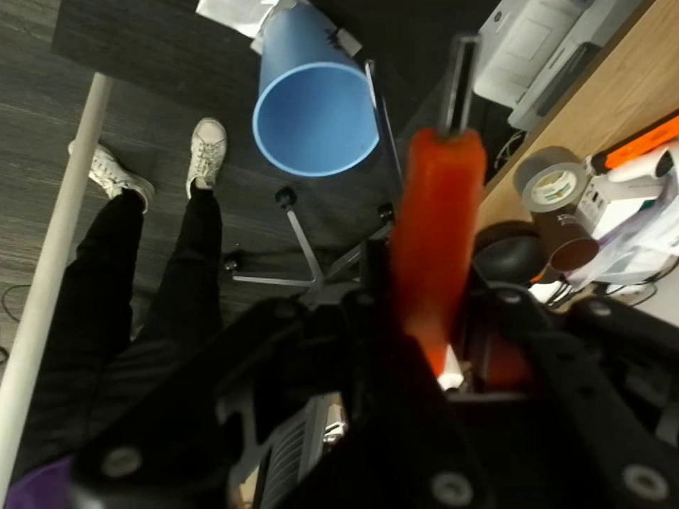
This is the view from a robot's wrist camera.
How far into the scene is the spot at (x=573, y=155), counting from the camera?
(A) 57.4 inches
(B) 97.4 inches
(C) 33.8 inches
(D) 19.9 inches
(C) 33.8 inches
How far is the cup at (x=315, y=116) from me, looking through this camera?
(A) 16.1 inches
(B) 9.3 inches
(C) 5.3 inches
(A) 16.1 inches
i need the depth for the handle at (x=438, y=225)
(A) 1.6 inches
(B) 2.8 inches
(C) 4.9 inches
(C) 4.9 inches
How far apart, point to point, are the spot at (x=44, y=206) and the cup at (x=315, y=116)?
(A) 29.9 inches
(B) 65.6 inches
(B) 65.6 inches
